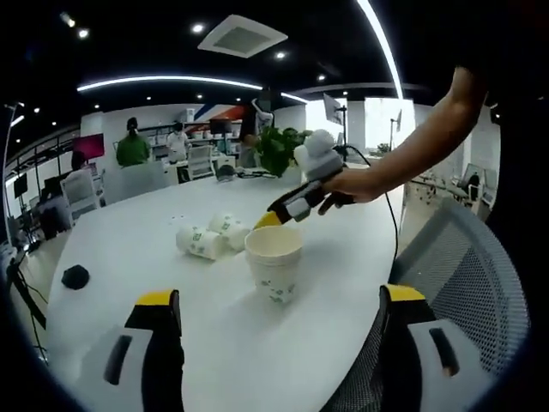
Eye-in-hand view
<question>Please tell me the depth of point (x=340, y=179) as seen from the camera. Give it in mm. Number only.</question>
<answer>284</answer>
<question>Please tell me the depth of point (x=219, y=119) as seen from the camera. Give it in mm. Number only.</question>
<answer>3670</answer>
<question>Please tell me the depth of point (x=277, y=162) as seen from the camera. Give it in mm. Number only.</question>
<answer>867</answer>
<question>Please tell me the depth of point (x=282, y=281) as seen from the camera. Give it in mm. Number only.</question>
<answer>213</answer>
<question>Please tell me the depth of point (x=151, y=127) as seen from the camera. Give it in mm. Number only.</question>
<answer>3478</answer>
<question>Please tell me the depth of point (x=210, y=292) as seen from the camera. Give it in mm. Number only.</question>
<answer>261</answer>
<question>What depth does the camera see point (x=424, y=190) at? Give it in mm. Number only.</question>
<answer>3655</answer>
